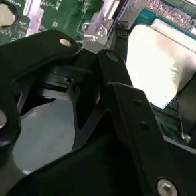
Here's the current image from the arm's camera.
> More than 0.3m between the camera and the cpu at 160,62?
No.
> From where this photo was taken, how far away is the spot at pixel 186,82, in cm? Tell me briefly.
From where the picture was taken, the spot at pixel 186,82 is about 14.8cm away.
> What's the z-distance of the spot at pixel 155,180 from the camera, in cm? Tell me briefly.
The spot at pixel 155,180 appears at a camera distance of 6.2cm.
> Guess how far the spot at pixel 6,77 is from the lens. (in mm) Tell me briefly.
The camera is separated from the spot at pixel 6,77 by 78mm.
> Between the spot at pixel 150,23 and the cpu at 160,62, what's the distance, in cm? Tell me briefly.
Taking depth into account, the spot at pixel 150,23 and the cpu at 160,62 are 2.2cm apart.
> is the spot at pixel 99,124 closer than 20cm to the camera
Yes.
